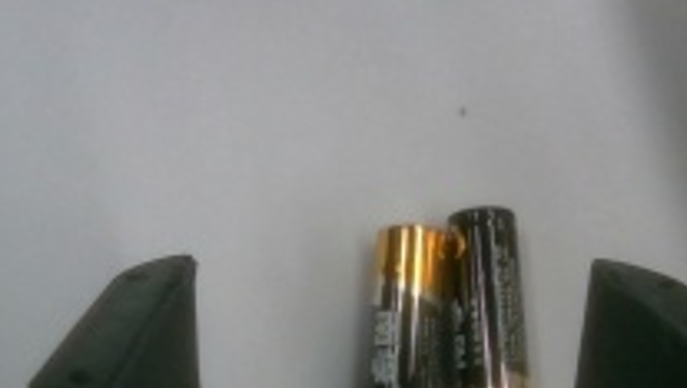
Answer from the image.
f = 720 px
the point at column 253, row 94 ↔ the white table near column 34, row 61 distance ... 1.9 in.
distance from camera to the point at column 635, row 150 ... 6.4 in.
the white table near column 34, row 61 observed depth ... 6.2 in.
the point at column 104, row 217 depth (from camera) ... 5.8 in.
